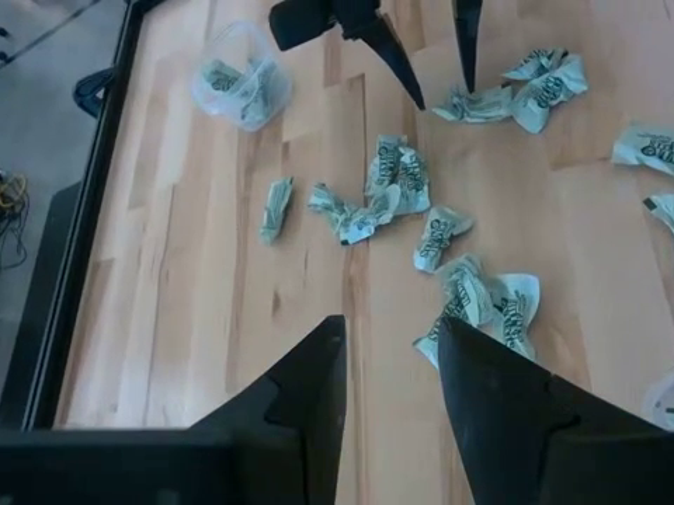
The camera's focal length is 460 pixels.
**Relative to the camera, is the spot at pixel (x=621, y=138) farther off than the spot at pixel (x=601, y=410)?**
yes

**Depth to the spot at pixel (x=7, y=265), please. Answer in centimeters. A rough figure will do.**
248 cm

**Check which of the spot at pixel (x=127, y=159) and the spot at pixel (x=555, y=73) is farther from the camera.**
the spot at pixel (x=127, y=159)

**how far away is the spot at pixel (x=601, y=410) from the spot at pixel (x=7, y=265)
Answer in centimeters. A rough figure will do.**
301 cm

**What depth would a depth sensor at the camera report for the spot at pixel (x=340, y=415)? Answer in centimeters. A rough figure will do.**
9 cm

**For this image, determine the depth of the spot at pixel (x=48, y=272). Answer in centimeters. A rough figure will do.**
225 cm

